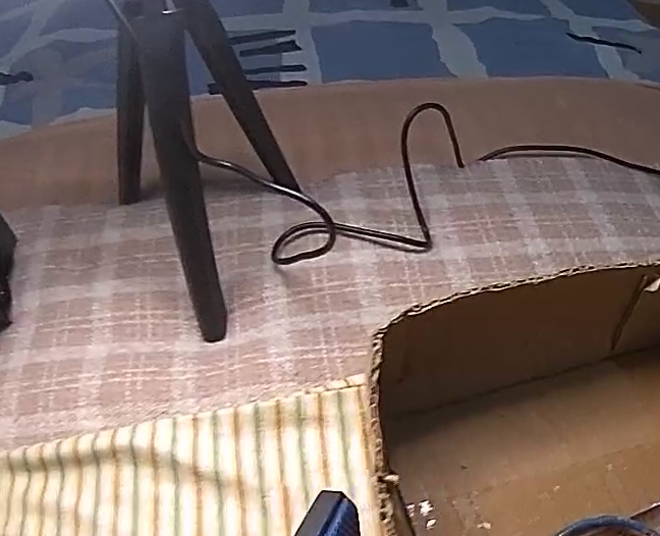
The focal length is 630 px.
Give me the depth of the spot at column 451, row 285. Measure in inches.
12.8 in
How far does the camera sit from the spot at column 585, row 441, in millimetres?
248 mm
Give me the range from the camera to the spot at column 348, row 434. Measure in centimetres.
26.7 cm
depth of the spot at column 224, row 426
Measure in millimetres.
267 mm
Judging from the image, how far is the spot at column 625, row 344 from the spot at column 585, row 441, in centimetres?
5.7 cm
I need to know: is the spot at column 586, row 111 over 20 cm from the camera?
yes
